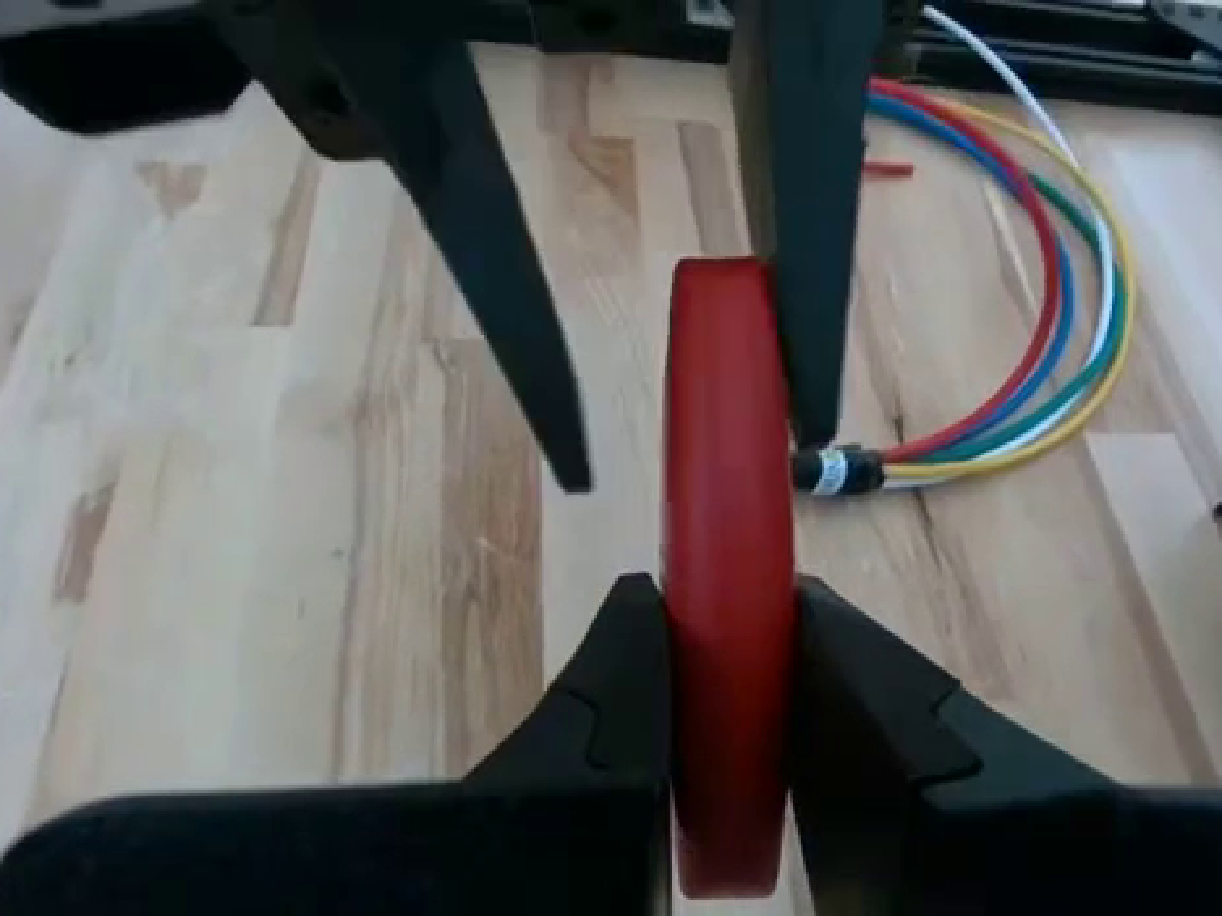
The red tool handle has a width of 13 mm.
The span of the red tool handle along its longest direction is 72 mm.
